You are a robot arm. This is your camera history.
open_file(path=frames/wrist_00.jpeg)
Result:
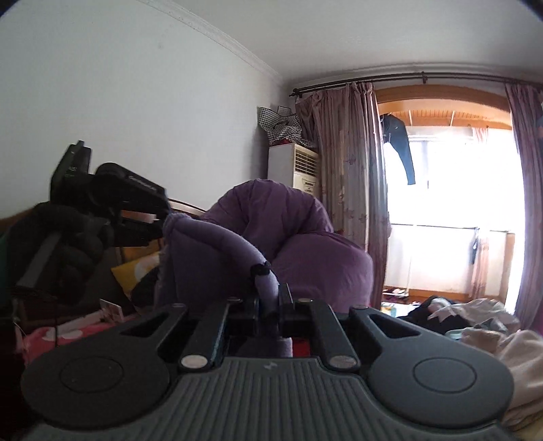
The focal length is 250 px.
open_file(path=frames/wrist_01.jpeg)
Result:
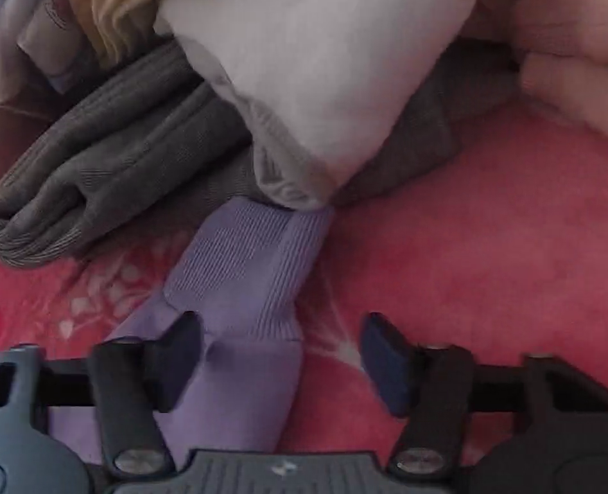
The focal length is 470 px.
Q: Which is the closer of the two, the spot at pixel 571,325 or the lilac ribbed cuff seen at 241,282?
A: The spot at pixel 571,325
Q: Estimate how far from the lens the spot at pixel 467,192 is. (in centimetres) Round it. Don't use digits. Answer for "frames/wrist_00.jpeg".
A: Two hundred fifty centimetres
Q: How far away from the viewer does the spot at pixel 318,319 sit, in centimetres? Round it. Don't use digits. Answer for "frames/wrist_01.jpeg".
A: Seventeen centimetres
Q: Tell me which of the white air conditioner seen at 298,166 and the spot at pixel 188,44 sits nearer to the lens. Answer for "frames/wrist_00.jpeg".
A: The spot at pixel 188,44
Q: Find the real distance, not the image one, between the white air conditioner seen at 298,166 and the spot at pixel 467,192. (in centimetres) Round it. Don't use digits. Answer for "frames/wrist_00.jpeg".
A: Two hundred thirty-five centimetres
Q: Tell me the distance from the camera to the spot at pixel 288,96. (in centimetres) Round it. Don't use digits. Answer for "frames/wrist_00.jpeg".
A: Two hundred sixty-four centimetres
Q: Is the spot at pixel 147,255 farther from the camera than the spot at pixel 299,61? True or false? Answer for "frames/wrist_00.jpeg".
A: False
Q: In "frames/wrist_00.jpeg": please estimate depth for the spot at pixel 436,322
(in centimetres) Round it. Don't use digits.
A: Ninety centimetres
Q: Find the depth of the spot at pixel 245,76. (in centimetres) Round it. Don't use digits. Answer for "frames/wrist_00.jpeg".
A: Two hundred six centimetres
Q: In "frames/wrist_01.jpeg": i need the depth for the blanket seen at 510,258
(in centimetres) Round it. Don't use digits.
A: Fourteen centimetres
